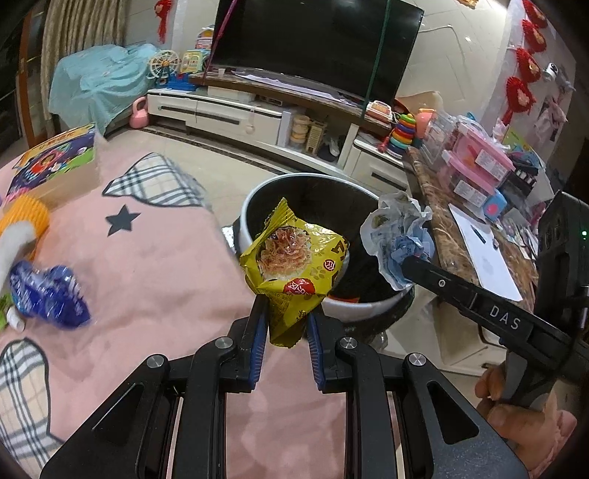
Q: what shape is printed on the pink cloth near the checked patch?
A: a dark star
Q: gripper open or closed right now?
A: partly open, holding a yellow packet
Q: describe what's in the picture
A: A black gripper holds a yellow snack packet in front of a round white bin with a dark inside, beside a pink-covered table in a living room, while a second gripper on the right holds a crumpled clear wrapper.
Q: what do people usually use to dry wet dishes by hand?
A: a dish towel
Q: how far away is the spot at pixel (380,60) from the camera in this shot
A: 0.850 meters
